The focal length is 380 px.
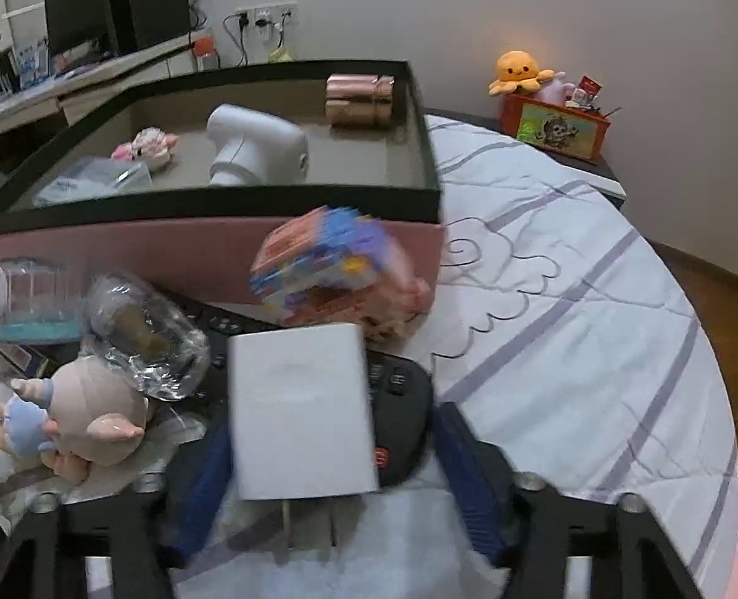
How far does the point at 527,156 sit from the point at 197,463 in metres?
0.300

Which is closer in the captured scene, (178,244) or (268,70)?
(178,244)

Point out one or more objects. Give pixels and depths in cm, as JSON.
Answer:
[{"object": "copper cylinder", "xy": [360, 100], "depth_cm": 26.6}, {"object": "white plug charger", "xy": [302, 408], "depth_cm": 9.7}]

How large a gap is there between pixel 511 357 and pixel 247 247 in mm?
112

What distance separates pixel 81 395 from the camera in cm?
9.2

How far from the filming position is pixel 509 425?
0.409 feet

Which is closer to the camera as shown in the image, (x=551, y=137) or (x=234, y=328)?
(x=234, y=328)

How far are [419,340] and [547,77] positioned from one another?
112.6cm

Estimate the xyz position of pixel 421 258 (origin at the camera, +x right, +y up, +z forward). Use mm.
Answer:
(19, 15, 141)

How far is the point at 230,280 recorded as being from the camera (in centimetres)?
15.2

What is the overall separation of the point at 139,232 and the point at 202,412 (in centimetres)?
7.8

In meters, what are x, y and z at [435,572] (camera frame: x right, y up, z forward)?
(0.022, -0.080, 0.090)

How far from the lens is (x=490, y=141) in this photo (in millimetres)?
288

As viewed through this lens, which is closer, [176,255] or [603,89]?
[176,255]

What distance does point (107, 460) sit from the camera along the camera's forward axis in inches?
3.76

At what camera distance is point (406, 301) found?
0.425 ft

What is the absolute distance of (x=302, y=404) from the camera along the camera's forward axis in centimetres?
9.7

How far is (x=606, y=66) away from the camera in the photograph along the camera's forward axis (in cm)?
92.0
